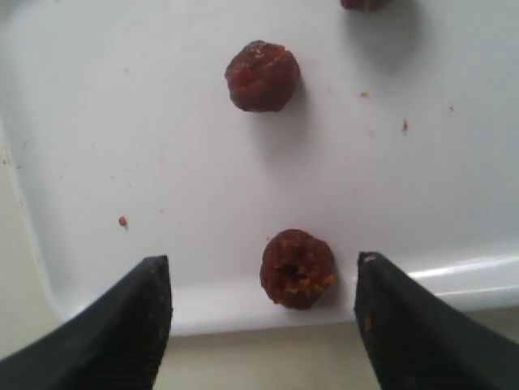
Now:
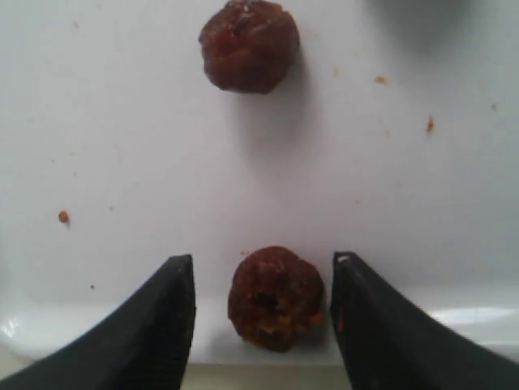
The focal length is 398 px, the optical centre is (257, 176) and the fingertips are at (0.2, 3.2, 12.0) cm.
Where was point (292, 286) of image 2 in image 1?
[309, 255]
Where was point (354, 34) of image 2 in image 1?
[341, 62]
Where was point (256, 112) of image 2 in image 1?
[271, 126]
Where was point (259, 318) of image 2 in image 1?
[285, 283]
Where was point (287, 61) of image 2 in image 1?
[291, 86]
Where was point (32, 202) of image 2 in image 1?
[96, 210]
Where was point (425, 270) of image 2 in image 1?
[413, 239]
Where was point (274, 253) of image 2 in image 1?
[292, 233]
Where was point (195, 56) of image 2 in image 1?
[221, 88]
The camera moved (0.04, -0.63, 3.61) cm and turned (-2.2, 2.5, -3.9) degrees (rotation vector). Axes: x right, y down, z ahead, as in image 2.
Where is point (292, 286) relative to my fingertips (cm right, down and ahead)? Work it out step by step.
Match in image 1: (309, 255)
Lens distortion: small
With the camera's turn undone = (309, 255) rotated by (2.2, -2.5, 3.9) degrees = (286, 242)
Parallax in y = 242 - 286 = -44 px
Pixels from centre = 242 - 176 = 66 px
Depth = (focal length * move down - pixels from centre * move ahead) / parallax = (398 * (-0.63) - 66 * 3.61) / (-44) = (-250.74 - 238.26) / (-44) = -489 / (-44) = 11.1 cm
Right of the camera = (x - centre x) * depth / focal length = (292 - 257) * 11.1 / 398 = 1.0 cm
Down from the camera = (y - centre y) * depth / focal length = (286 - 176) * 11.1 / 398 = 3.1 cm
Offset = (right, down, depth) - fingertips = (1.0, 3.1, 11.1) - (0.2, 3.2, 12.0) = (0.8, -0.1, -0.9) cm
Between the fingers? yes
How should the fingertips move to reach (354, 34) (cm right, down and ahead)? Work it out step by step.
Match in image 1: (341, 62)
Lens distortion: small
With the camera's turn undone = (341, 62) rotated by (2.2, -2.5, 3.9) degrees = (332, 52)
Parallax in x = 332 - 354 = -22 px
Pixels from centre = 332 - 257 = 75 px
Depth = (focal length * move right - pixels from centre * move ahead) / parallax = (398 * 0.04 - 75 * 3.61) / (-22) = (15.92 - 270.75) / (-22) = -254.83 / (-22) = 11.6 cm
Right of the camera = (x - centre x) * depth / focal length = (354 - 257) * 11.6 / 398 = 2.8 cm
Down from the camera = (y - centre y) * depth / focal length = (34 - 176) * 11.6 / 398 = -4.1 cm
Offset = (right, down, depth) - fingertips = (2.8, -4.1, 11.6) - (0.2, 3.2, 12.0) = (2.6, -7.3, -0.4) cm
Between the fingers? no
